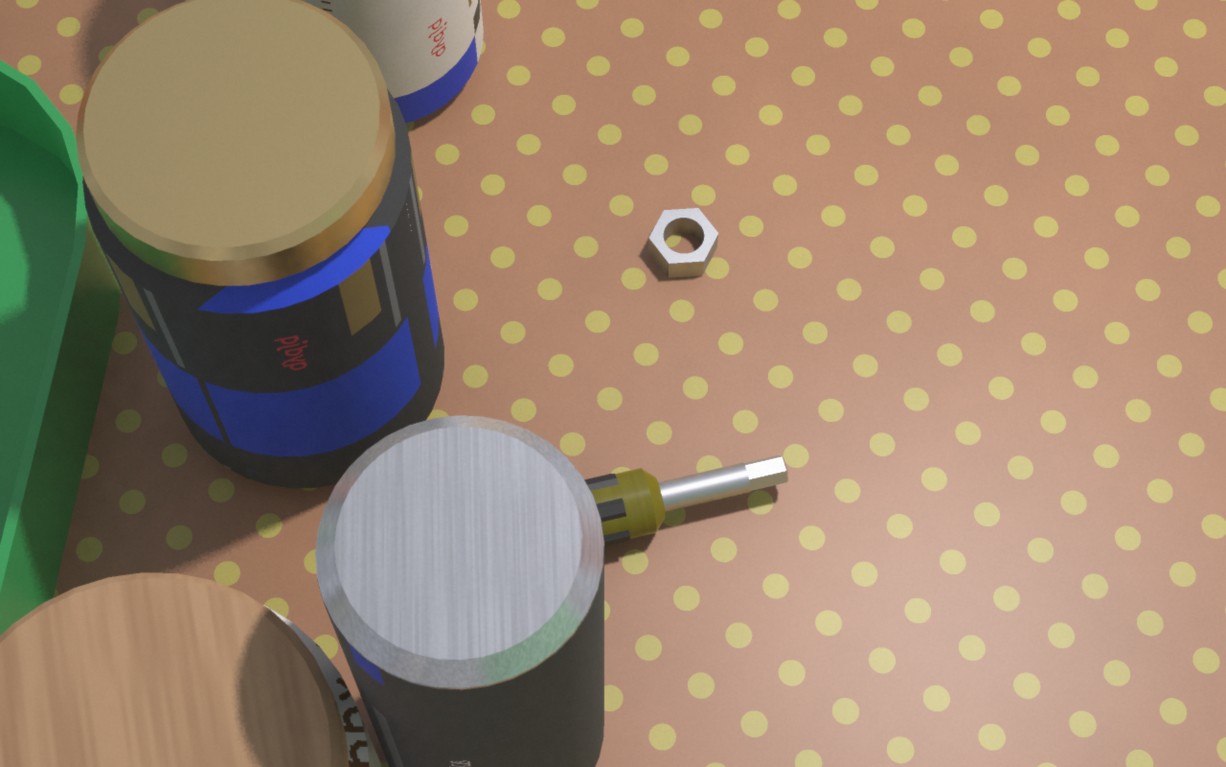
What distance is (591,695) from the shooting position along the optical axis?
16.61 inches

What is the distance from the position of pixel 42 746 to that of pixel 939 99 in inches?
11.97

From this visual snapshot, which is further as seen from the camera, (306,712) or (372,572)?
(306,712)

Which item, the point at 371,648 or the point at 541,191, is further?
the point at 541,191

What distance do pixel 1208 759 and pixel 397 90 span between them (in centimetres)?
26.7

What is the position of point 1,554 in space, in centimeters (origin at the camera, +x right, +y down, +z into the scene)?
(-14.1, 3.9, 46.9)

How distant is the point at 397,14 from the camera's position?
1.672 ft

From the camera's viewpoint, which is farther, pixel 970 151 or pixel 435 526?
pixel 970 151

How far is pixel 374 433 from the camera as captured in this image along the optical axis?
49.6 centimetres

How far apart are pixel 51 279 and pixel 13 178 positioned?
1.32 inches

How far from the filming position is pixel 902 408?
52.7cm

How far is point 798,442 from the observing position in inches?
20.60

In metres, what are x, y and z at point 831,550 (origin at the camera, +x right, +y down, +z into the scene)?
(0.055, 0.042, 0.511)

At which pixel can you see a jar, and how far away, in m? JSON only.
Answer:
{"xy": [265, 232], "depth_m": 0.406}

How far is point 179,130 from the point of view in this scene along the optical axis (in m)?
0.42

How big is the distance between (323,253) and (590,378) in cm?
12.9

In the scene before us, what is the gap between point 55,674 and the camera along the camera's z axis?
1.312 ft

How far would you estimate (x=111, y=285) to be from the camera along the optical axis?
53.0 centimetres
